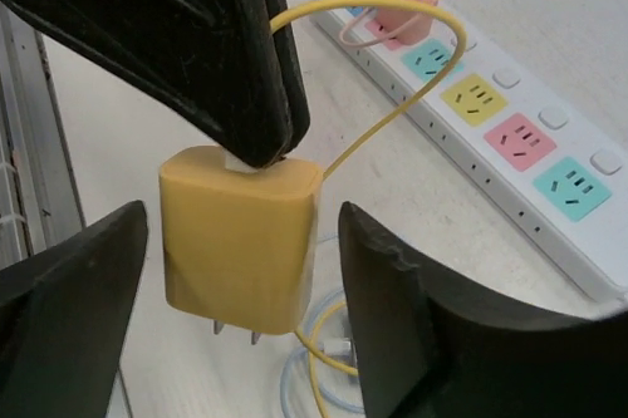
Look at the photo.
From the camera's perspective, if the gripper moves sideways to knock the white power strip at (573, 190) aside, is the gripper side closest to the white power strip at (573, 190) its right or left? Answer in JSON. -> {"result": "right"}
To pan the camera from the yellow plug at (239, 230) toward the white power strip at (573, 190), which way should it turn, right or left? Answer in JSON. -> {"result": "right"}
